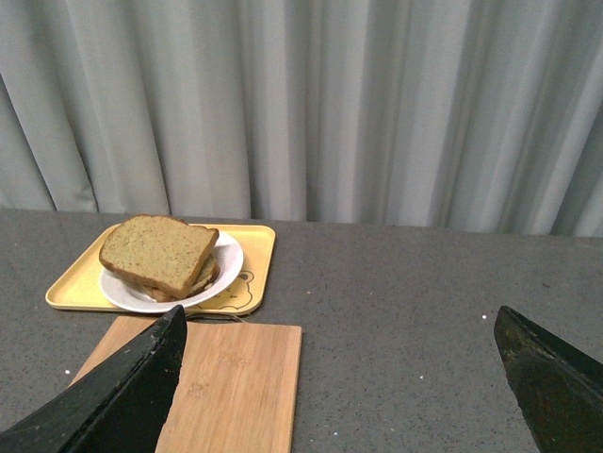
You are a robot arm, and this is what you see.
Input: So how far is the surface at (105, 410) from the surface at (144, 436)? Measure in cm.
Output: 1.8 cm
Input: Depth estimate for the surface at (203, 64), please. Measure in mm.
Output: 586 mm
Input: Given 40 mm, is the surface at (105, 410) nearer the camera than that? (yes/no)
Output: no
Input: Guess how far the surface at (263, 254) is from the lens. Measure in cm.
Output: 63.0 cm
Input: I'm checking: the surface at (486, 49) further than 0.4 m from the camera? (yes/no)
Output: yes
